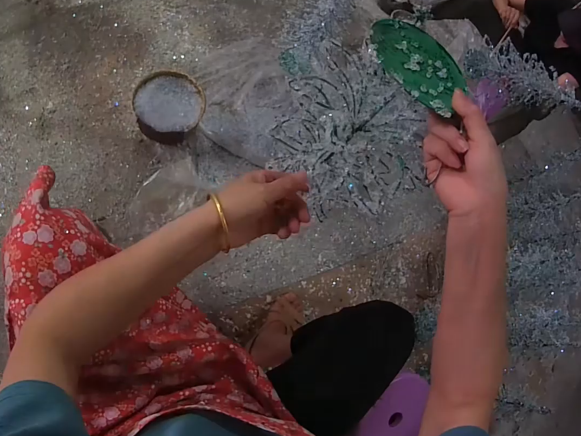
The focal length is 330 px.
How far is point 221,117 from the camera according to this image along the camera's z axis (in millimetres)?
853

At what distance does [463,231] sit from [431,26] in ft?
5.020

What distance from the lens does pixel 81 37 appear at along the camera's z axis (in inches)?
28.69

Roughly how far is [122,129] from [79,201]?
0.712 feet

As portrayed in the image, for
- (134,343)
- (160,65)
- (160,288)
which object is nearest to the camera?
(160,288)

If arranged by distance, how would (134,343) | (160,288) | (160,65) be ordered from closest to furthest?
(160,288) → (134,343) → (160,65)

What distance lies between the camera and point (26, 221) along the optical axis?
27.1 cm

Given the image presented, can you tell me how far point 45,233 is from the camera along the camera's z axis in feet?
0.894

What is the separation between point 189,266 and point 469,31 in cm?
187.9

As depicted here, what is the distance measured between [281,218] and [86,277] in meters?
0.221

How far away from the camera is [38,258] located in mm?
265

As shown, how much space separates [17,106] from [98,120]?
10.33 inches

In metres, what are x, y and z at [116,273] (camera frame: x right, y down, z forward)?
(-0.151, 0.052, 0.260)

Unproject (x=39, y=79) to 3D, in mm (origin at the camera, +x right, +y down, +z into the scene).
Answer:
(-699, -377, 674)

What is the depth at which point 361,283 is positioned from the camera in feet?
3.020

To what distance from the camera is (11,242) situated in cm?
26.4

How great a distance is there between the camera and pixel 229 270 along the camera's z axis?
800mm

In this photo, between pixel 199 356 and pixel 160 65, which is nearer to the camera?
pixel 199 356

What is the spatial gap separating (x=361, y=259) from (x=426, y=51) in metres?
0.719

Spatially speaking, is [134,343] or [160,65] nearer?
[134,343]

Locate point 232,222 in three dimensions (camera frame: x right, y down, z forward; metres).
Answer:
(-0.054, 0.004, 0.309)

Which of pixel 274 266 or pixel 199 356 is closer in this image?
pixel 199 356

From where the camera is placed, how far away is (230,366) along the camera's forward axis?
0.421 metres
